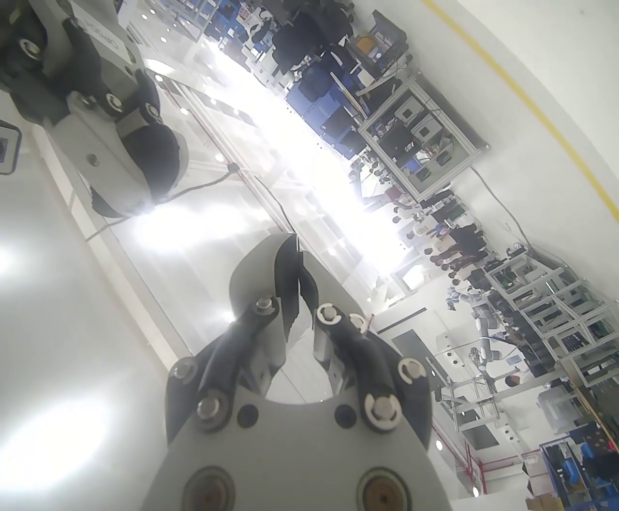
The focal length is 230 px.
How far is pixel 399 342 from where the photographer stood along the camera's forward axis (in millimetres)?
5994
